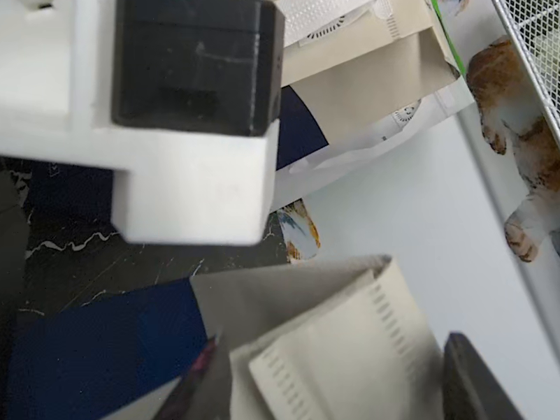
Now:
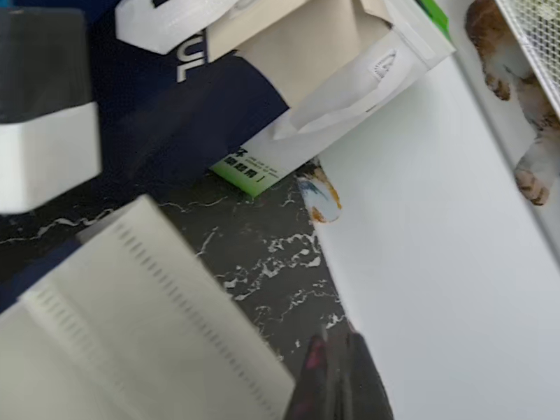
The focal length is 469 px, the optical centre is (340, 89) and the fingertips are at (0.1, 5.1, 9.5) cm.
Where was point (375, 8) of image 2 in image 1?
[449, 55]
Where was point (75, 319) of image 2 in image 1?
[304, 397]
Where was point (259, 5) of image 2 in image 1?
[334, 36]
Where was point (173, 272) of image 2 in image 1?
[412, 340]
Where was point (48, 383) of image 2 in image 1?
out of view
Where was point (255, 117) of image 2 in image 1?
[289, 150]
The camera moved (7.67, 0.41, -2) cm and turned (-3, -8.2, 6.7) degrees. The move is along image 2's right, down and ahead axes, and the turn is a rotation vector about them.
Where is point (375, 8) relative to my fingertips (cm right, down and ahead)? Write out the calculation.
Same point in image 1: (449, 55)
Lens distortion: small
Corrected for the turn = (449, 55) rotated by (3, 8.2, -6.7) degrees = (517, 11)
Disparity in x = 517 − 375 = 142 px
Pixels from centre = 517 − 340 = 177 px
Depth = (focal length × move right − pixels from centre × move ahead) / disparity = (469 × 7.67 − 177 × (-2)) / 142 = (3597.23 − (-354)) / 142 = 3951.23 / 142 = 27.8 cm
Right of the camera ≈ 2.1 cm
Down from the camera ≈ -4.5 cm
Offset = (right, down, depth) − fingertips = (2.1, -4.5, 27.8) − (0.1, 5.1, 9.5) = (2.0, -9.6, 18.3) cm
Would closing now pinch that exact spot? no
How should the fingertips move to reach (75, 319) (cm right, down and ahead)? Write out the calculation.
Same point in image 1: (304, 397)
Lens distortion: small
Corrected for the turn = (304, 397) rotated by (3, 8.2, -6.7) degrees = (405, 362)
Disparity in x = 405 − 75 = 330 px
Pixels from centre = 405 − 340 = 65 px
Depth = (focal length × move right − pixels from centre × move ahead) / disparity = (469 × 7.67 − 65 × (-2)) / 330 = (3597.23 − (-130)) / 330 = 3727.23 / 330 = 11.3 cm
Right of the camera ≈ -6.4 cm
Down from the camera ≈ 5.2 cm
Offset = (right, down, depth) − fingertips = (-6.4, 5.2, 11.3) − (0.1, 5.1, 9.5) = (-6.5, 0.1, 1.8) cm
Would closing now pinch that exact spot? no
